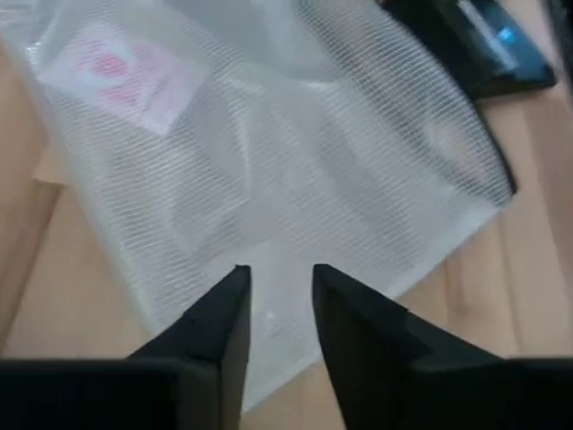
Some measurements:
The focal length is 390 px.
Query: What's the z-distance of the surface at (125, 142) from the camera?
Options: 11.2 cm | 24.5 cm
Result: 24.5 cm
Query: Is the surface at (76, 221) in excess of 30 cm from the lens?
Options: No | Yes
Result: No
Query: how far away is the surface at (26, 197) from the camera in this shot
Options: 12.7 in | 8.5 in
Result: 8.5 in
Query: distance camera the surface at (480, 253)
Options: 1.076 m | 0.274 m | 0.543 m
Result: 0.274 m
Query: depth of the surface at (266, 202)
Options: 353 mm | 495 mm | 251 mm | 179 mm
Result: 251 mm
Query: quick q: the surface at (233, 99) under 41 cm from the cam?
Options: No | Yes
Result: Yes
